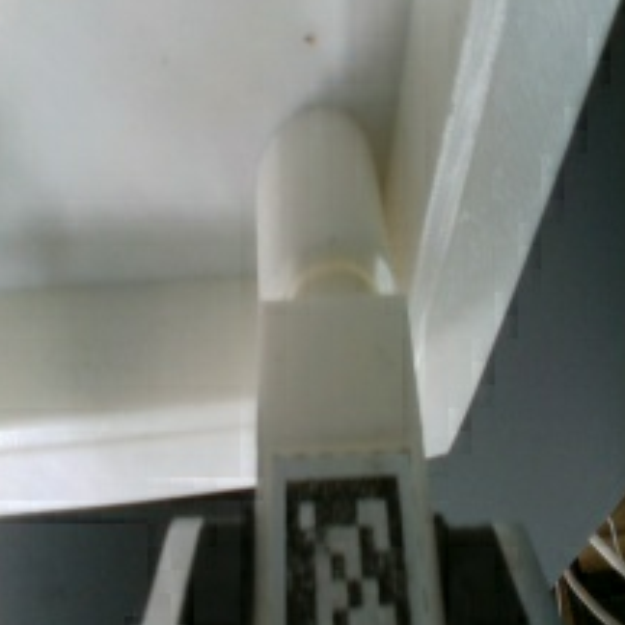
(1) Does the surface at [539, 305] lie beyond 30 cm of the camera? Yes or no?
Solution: no
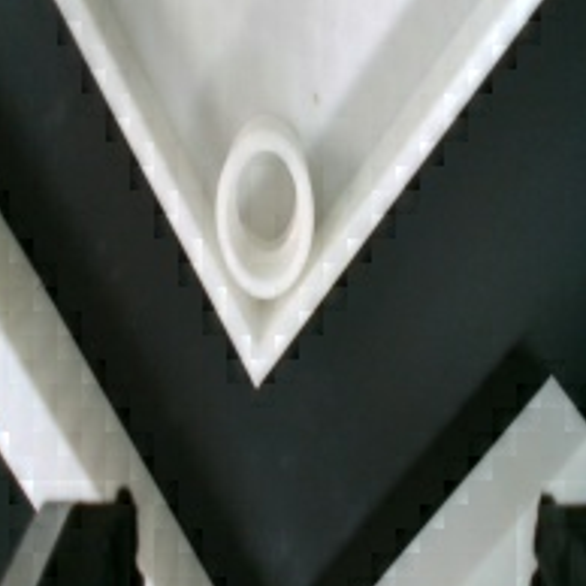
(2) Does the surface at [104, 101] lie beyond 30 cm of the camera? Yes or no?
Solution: no
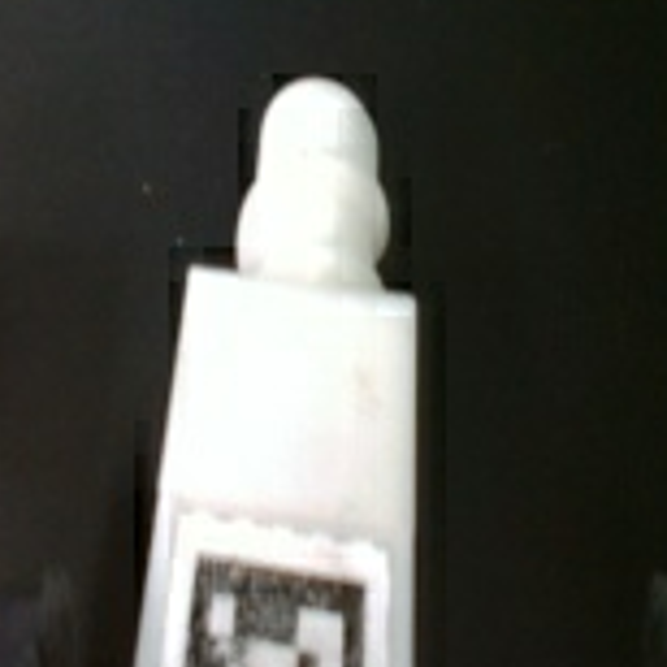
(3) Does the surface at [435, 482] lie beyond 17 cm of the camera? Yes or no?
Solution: no
